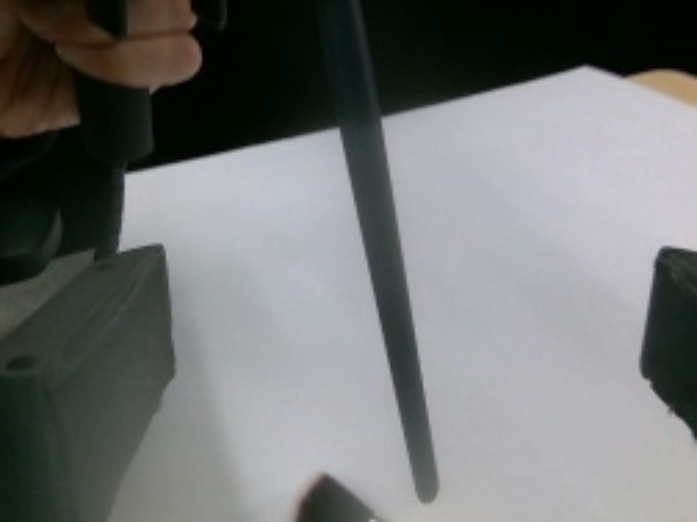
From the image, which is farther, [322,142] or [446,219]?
[322,142]

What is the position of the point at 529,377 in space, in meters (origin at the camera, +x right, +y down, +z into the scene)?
(0.087, 0.056, 0.291)

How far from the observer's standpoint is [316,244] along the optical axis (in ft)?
1.35

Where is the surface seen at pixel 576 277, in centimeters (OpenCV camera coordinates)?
(13.2, 0.9, 34.7)

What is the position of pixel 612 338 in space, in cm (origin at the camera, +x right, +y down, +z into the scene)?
(13.4, 3.9, 30.5)

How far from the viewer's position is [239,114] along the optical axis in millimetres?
785

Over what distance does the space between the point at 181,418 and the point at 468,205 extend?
24.1 centimetres

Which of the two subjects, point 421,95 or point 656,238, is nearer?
point 656,238

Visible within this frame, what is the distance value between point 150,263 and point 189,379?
24.4 cm

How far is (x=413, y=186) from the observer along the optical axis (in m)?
0.46

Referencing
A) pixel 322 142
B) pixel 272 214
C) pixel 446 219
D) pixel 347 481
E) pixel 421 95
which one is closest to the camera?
pixel 347 481

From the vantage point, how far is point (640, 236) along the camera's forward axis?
37.1cm

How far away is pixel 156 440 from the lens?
290mm

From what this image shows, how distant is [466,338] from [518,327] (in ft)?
0.10

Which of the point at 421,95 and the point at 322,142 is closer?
the point at 322,142

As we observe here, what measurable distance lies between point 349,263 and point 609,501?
204mm

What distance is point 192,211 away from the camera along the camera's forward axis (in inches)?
18.73

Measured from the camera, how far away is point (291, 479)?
0.859ft

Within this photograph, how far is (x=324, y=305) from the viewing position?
35.7 centimetres

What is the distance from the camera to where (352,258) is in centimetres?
39.2

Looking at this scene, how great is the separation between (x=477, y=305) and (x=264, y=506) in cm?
15.8

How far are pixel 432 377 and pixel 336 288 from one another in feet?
0.31

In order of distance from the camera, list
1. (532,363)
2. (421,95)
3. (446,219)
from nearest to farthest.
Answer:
(532,363) → (446,219) → (421,95)
